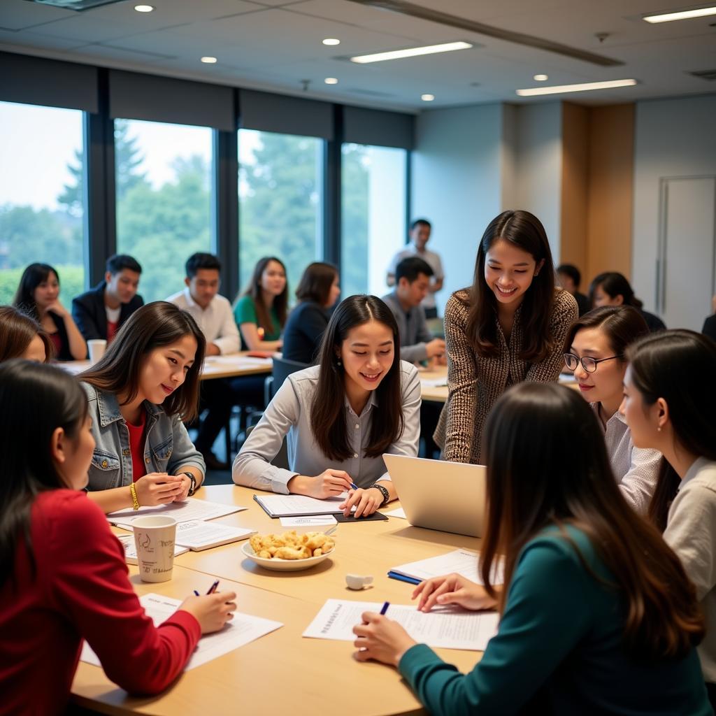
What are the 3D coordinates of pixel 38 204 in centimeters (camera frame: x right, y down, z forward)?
(-232, -112, 633)

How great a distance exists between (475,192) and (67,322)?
15.9ft

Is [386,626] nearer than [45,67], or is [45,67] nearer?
[386,626]

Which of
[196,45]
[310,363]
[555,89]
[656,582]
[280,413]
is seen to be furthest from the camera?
[555,89]

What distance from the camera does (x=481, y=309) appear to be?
277 cm

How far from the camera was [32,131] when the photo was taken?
621cm

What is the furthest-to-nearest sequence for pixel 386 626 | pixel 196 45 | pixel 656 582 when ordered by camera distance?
pixel 196 45 > pixel 386 626 > pixel 656 582

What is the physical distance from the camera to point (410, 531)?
2182 millimetres

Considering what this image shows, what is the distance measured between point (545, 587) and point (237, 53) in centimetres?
564

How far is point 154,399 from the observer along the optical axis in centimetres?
242

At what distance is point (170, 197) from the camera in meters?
7.20

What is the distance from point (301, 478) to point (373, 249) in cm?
686

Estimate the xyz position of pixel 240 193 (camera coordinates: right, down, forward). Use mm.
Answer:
(-1042, -1465, 7742)

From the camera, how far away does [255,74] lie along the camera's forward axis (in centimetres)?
705

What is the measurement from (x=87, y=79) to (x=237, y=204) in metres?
1.72

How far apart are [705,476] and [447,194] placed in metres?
7.74

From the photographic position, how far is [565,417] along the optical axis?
4.14ft

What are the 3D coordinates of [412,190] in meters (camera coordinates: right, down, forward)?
(0.58, -1.80, 9.35)

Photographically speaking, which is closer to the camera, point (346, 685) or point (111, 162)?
point (346, 685)

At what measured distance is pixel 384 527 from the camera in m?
2.22

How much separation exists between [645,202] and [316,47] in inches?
171

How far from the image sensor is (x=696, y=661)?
129 centimetres

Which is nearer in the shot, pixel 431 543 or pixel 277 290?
pixel 431 543
